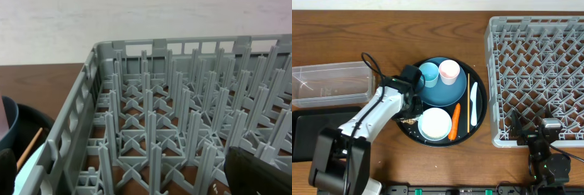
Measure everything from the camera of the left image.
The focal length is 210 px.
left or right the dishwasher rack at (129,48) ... Right
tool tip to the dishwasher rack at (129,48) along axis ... 16.5 in
